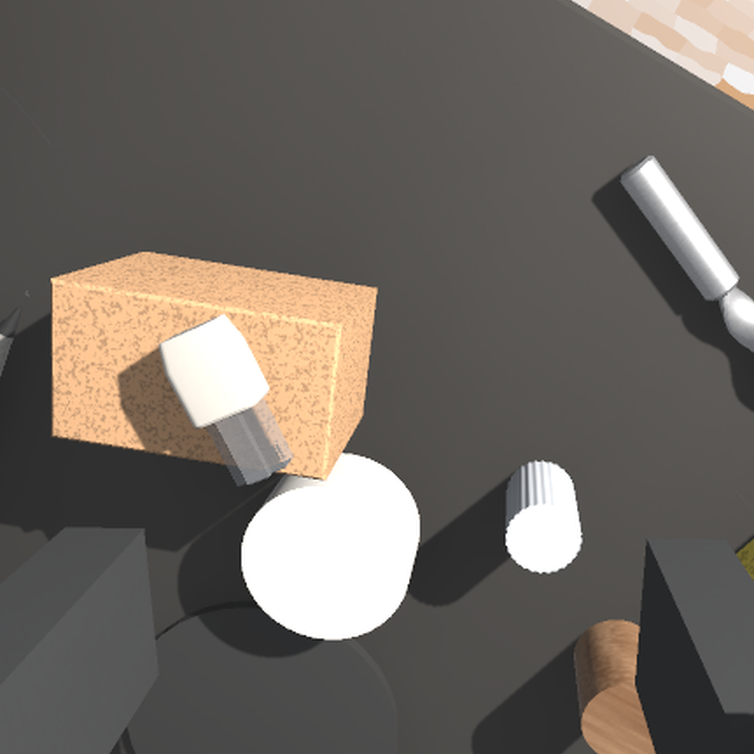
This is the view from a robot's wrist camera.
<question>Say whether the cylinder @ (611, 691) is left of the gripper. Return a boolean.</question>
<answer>False</answer>
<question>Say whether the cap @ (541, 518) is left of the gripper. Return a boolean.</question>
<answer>False</answer>
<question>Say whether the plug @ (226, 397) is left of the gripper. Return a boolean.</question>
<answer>True</answer>
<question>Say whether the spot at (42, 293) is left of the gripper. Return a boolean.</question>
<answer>True</answer>
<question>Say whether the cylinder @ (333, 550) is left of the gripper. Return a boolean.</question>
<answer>True</answer>
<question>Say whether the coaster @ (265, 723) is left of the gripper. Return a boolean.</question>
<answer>True</answer>
